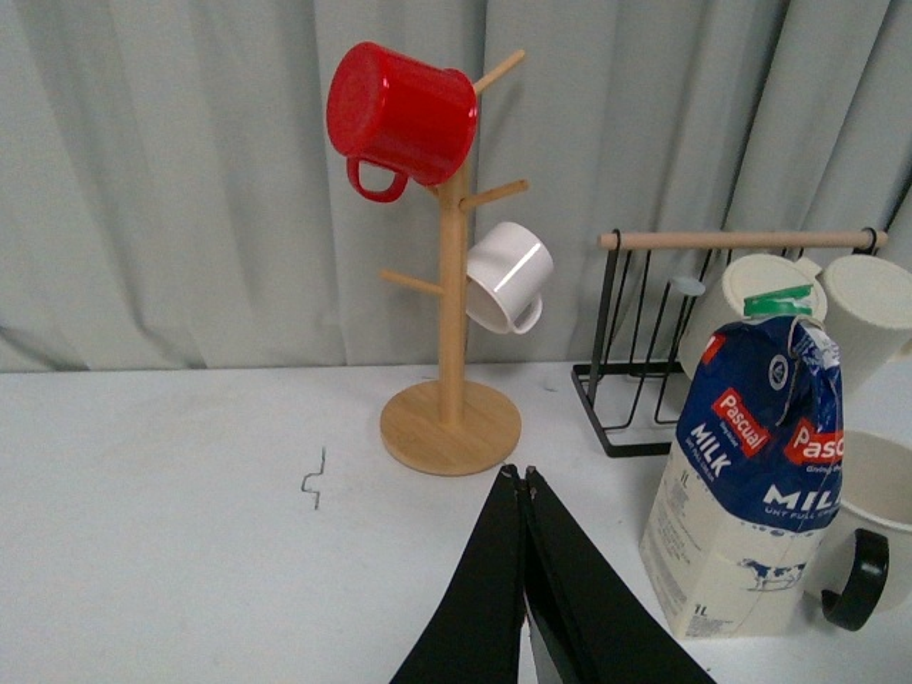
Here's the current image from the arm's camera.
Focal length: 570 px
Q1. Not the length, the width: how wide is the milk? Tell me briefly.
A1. Around 90 mm, I'd say.

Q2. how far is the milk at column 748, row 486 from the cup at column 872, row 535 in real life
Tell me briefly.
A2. About 100 mm apart.

